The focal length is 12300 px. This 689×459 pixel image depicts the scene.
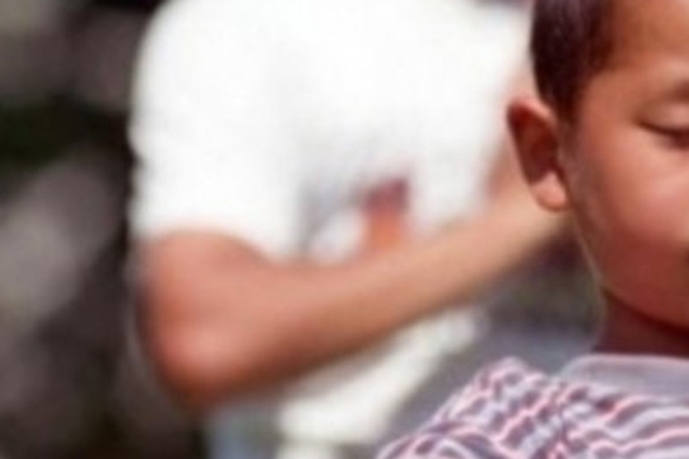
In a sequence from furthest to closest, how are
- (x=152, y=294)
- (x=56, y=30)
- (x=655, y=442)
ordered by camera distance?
(x=56, y=30) > (x=152, y=294) > (x=655, y=442)

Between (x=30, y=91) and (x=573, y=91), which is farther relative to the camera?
(x=30, y=91)

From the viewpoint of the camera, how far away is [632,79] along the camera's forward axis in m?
9.13

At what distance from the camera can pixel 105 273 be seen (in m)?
72.2

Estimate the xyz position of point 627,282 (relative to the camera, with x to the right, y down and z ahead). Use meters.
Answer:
(0.21, 0.04, 9.16)

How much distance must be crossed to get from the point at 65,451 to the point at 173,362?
5874cm

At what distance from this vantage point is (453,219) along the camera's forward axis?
40.5 feet

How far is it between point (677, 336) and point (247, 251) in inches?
132

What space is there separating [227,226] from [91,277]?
195ft

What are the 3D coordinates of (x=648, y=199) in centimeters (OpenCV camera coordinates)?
(22, -2, 906)

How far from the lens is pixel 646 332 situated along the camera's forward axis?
924cm

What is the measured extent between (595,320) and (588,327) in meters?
0.03

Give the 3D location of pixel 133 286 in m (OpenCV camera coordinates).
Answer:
(-0.23, 0.06, 13.66)

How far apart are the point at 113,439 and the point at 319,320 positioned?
57.8 meters

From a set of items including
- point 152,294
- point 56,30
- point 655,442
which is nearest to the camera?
point 655,442

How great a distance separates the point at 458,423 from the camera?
29.7ft

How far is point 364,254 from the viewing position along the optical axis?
41.0 feet

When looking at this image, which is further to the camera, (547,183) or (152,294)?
(152,294)

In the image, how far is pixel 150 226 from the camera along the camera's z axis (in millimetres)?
12867

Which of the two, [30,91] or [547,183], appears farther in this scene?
[30,91]

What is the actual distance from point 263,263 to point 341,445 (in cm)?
29

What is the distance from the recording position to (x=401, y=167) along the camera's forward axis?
12.8m

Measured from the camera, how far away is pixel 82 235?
69434 mm
